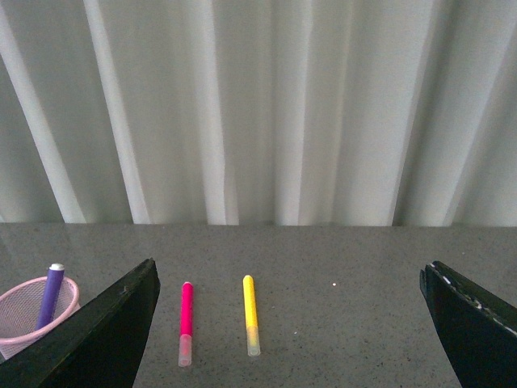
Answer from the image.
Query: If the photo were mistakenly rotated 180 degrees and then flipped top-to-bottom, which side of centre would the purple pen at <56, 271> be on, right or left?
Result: right
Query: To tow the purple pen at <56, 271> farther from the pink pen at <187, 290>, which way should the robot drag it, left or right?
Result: left
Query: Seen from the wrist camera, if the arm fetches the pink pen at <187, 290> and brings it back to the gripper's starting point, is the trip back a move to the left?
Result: no
